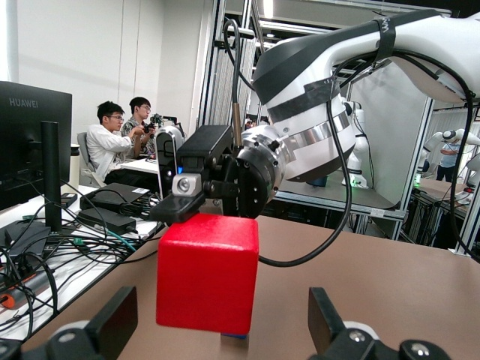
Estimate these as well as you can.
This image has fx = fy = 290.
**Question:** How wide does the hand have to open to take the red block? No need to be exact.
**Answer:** about 0.07 m

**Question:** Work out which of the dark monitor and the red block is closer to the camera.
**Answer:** the red block

